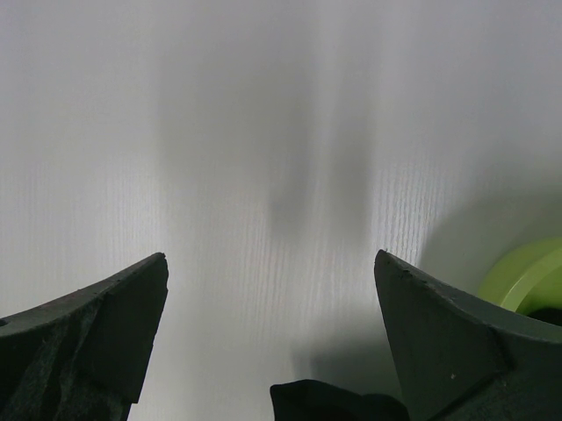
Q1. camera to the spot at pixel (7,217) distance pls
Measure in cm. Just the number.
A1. 28.6

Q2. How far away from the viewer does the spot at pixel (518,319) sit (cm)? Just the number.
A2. 7.9

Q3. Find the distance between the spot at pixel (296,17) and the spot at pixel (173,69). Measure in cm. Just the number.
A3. 9.5

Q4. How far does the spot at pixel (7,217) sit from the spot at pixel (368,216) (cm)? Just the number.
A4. 29.5

